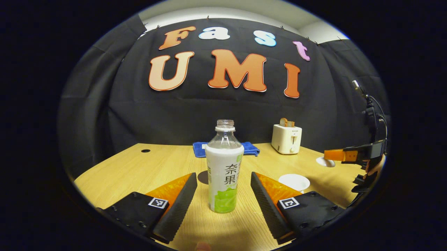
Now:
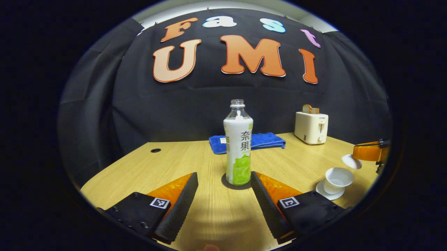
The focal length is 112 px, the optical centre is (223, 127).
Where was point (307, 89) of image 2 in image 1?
[286, 103]
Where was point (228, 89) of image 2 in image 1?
[212, 101]
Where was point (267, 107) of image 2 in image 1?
[246, 119]
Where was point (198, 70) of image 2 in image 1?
[188, 82]
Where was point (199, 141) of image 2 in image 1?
[184, 145]
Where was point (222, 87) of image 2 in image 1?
[207, 99]
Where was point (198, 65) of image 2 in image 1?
[188, 77]
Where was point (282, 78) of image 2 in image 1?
[262, 93]
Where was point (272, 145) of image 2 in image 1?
[246, 153]
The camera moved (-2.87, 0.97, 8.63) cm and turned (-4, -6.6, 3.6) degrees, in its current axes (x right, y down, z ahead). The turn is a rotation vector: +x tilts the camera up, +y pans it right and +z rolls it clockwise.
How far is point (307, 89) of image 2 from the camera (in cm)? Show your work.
Same point in image 1: (286, 103)
Lens distortion: too large to triangulate
Depth ≈ 56.3 cm
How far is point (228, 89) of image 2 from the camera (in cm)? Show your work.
Same point in image 1: (212, 101)
Lens distortion: too large to triangulate
Depth ≈ 55.7 cm
